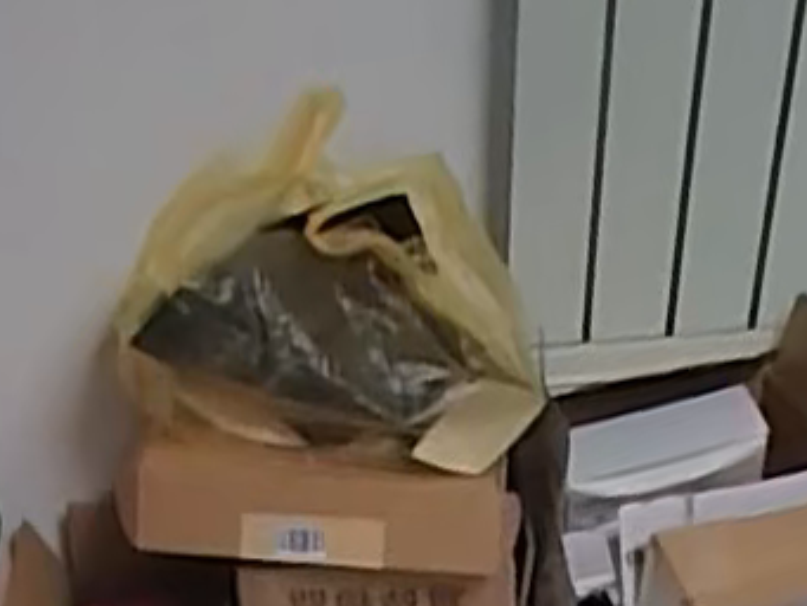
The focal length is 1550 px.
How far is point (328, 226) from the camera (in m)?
1.278
